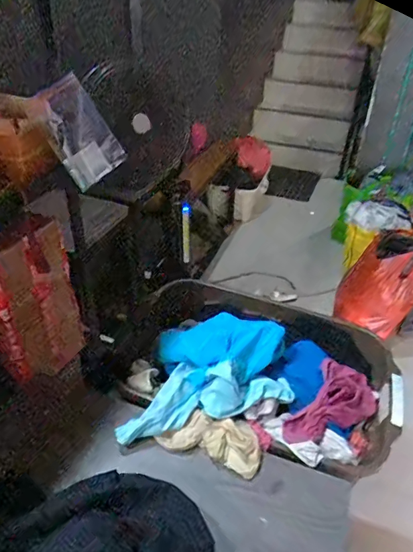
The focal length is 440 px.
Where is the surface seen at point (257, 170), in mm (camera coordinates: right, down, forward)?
(304, -635, 2647)

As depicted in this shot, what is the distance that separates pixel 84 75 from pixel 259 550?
0.856 m

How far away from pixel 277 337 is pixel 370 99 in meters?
1.942

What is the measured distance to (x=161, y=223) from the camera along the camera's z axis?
1.752m

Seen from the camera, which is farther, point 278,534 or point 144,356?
point 144,356

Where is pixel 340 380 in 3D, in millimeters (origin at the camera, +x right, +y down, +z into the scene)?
(260, 202, 851)

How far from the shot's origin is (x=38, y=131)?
84.9 centimetres

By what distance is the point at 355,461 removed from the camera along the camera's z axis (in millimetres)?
774

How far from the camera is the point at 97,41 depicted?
0.814 m

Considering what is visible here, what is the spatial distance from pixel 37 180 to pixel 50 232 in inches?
5.08

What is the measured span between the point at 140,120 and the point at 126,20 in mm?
640

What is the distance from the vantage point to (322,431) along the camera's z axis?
0.801 meters

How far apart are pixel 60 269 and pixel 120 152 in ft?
1.095

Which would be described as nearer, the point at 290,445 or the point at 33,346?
the point at 290,445

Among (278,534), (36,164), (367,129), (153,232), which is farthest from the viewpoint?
(367,129)

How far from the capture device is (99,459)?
722 mm

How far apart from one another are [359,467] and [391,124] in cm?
211.6

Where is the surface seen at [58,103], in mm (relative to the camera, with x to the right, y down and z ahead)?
(-283, -329, 843)

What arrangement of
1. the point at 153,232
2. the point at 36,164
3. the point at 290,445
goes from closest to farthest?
the point at 290,445 < the point at 36,164 < the point at 153,232

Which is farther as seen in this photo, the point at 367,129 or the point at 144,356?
the point at 367,129

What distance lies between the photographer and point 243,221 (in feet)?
9.444

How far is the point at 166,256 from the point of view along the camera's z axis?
5.895 feet

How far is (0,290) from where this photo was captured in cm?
89.0
